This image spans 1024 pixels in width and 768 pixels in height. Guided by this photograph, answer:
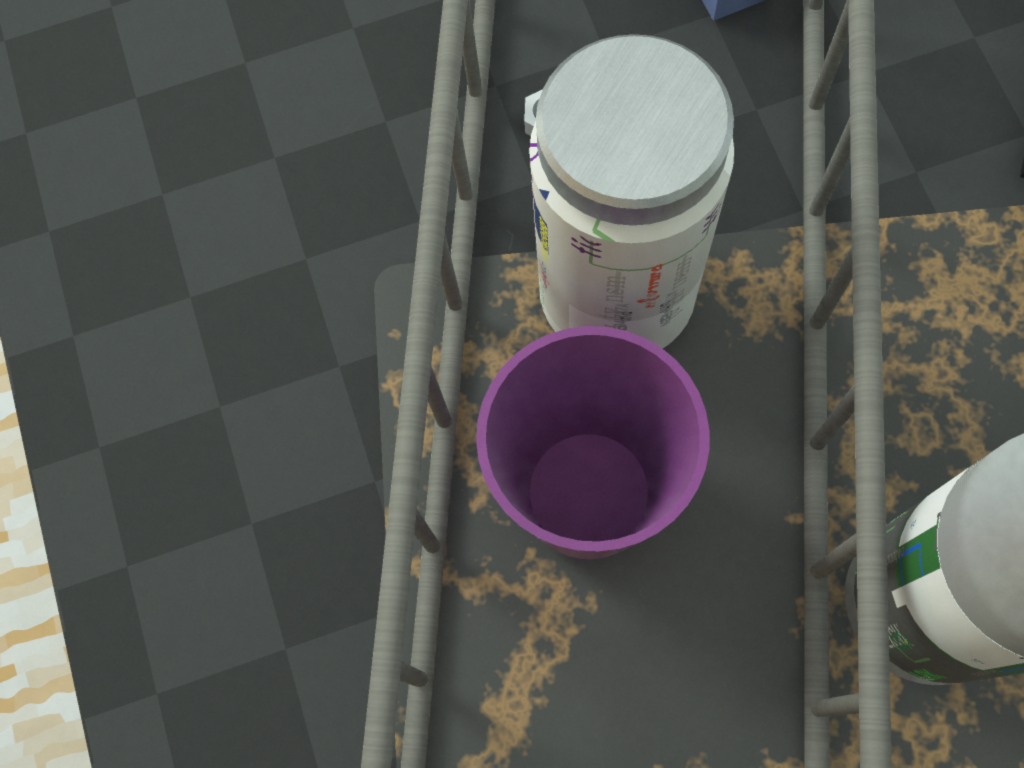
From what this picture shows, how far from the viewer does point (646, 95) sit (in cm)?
33.5

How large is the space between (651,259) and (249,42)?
251mm

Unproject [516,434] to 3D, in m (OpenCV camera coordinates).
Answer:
(0.002, 0.018, 0.399)

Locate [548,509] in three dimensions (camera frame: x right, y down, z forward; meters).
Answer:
(0.014, 0.048, 0.434)

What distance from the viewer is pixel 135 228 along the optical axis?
486mm

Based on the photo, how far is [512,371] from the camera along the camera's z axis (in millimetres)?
365

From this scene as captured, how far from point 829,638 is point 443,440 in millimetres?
161

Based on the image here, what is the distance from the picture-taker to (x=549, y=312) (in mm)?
442

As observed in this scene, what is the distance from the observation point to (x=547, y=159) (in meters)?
0.332

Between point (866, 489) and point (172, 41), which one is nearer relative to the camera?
point (866, 489)

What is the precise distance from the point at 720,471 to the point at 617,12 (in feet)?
0.695

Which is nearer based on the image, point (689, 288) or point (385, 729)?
point (385, 729)

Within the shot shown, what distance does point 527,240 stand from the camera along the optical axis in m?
0.475

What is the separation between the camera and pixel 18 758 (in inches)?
43.02

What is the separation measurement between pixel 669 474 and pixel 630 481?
0.041 m

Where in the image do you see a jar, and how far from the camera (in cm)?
[628,184], 32.6 cm

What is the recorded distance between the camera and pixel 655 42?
0.340 meters
